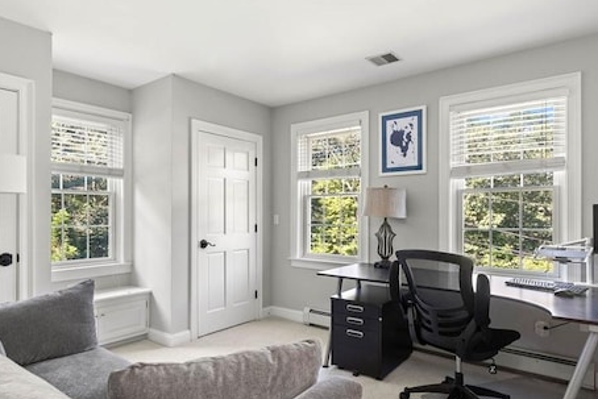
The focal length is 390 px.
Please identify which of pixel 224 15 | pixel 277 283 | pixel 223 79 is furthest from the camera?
pixel 277 283

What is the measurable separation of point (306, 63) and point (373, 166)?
46.6 inches

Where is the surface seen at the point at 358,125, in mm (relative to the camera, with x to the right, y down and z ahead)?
(610, -747, 4088)

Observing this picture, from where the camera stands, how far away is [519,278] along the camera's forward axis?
295cm

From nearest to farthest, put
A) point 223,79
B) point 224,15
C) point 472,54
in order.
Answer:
point 224,15, point 472,54, point 223,79

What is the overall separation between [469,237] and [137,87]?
3.47 metres

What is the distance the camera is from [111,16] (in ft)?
8.67

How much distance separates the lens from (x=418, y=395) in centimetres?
262

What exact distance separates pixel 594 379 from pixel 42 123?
429 centimetres

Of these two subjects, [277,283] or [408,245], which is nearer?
[408,245]

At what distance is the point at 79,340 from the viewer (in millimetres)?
1960

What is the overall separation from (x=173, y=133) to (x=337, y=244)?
2.01 metres

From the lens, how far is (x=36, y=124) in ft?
9.01

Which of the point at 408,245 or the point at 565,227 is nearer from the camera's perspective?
the point at 565,227

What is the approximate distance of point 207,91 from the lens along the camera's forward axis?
4.05m

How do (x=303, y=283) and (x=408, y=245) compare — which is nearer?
(x=408, y=245)

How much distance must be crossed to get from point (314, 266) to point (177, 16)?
2.73 metres

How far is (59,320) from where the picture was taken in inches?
75.6

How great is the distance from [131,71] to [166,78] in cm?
31

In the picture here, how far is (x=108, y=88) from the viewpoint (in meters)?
3.87

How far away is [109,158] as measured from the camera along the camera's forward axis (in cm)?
387

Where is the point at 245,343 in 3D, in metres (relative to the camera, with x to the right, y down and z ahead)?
(-0.52, 1.39, 3.69)

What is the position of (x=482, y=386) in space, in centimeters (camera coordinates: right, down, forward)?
(130, 133, 274)
